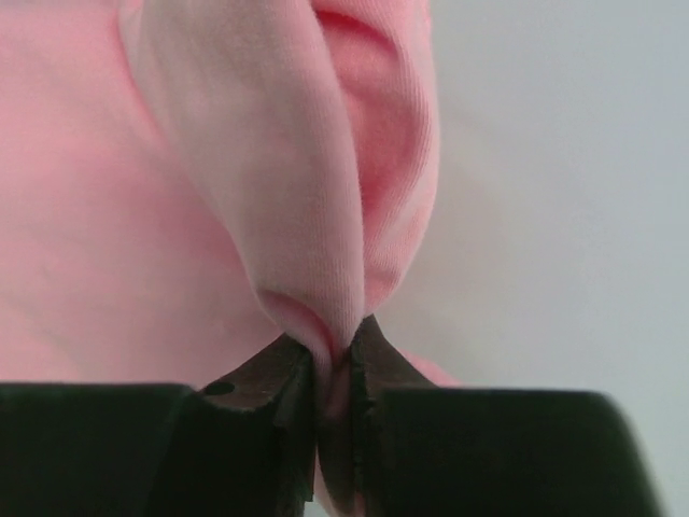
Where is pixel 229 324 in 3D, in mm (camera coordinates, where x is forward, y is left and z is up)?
(201, 59, -33)

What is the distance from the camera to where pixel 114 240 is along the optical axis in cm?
19.3

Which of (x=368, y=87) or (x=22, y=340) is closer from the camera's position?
(x=368, y=87)

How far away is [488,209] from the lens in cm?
29.9

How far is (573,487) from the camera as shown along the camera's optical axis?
0.03 meters

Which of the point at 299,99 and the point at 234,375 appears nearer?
the point at 234,375

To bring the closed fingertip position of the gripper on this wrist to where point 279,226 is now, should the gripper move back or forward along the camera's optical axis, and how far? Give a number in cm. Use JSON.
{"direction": "back", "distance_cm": 3.3}

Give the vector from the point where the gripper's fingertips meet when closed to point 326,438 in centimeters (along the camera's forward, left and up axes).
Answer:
(-4.7, 0.1, -2.6)

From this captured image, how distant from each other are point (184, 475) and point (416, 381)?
4.6cm

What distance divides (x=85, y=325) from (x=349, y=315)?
0.15 m

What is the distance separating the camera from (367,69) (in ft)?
0.46

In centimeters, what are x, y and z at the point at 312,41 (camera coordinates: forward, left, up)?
(11.3, 1.1, 5.8)

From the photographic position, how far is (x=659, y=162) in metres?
0.24

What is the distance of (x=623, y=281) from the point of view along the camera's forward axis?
24.8 cm

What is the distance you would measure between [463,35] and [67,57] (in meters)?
0.25

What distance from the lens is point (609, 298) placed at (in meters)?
0.25

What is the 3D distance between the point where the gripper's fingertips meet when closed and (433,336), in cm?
19.6

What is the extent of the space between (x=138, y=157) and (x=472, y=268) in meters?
0.22

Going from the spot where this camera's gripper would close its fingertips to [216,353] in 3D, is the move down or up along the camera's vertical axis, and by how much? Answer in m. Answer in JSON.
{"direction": "down", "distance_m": 0.029}

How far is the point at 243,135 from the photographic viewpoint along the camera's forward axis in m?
0.13

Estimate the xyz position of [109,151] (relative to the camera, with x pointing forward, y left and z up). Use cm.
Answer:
(18.9, 11.0, 4.7)

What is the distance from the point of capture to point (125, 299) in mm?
196

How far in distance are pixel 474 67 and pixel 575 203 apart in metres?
0.12

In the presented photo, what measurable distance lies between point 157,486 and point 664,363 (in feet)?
0.92

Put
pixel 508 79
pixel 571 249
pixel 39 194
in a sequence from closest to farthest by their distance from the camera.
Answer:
pixel 39 194 < pixel 571 249 < pixel 508 79

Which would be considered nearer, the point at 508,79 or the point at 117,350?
the point at 117,350

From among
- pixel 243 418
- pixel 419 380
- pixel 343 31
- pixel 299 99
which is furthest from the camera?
pixel 343 31
